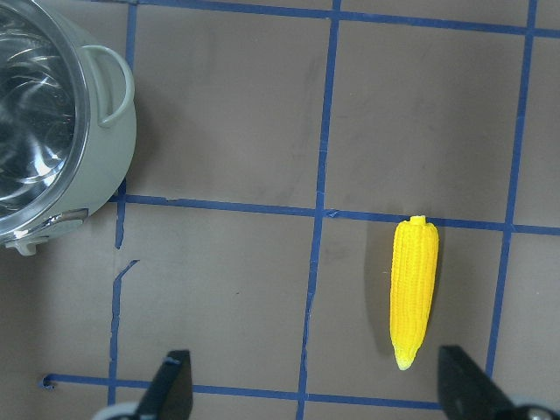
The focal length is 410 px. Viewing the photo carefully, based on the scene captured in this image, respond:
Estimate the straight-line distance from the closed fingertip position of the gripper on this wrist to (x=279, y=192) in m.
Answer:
0.346

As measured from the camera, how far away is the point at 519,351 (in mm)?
510

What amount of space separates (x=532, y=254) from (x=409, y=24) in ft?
1.044

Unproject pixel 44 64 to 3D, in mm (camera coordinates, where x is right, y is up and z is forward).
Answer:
(-251, 156, 428)

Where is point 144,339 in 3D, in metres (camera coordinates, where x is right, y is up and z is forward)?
(-0.171, -0.160, 0.510)

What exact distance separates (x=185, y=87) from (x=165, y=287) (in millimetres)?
246

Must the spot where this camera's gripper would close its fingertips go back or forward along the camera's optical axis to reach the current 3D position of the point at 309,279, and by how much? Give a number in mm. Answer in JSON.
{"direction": "forward", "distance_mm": 344}

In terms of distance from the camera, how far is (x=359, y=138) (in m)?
0.491

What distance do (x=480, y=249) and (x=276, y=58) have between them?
0.341 m

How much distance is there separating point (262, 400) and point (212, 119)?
0.357 metres

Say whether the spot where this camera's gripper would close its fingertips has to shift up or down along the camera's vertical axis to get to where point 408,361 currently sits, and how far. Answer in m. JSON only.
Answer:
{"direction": "down", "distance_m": 0.121}

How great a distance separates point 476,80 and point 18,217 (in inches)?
20.14

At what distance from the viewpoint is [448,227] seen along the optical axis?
19.65 inches

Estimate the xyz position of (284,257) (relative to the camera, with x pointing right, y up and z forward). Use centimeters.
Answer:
(0.5, -5.7, 50.2)

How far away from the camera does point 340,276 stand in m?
0.504

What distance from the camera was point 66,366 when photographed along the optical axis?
0.513m

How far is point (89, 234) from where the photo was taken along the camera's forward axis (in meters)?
0.501

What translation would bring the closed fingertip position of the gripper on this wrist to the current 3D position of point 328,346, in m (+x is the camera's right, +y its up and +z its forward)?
(0.047, -0.111, 0.350)

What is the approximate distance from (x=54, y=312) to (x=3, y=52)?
0.306 meters

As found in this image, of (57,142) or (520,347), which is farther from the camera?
(520,347)

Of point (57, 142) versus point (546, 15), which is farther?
point (546, 15)

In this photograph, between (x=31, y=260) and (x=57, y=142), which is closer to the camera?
(x=57, y=142)

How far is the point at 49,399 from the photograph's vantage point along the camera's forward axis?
516 millimetres

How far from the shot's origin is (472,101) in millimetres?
487

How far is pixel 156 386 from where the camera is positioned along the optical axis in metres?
0.120
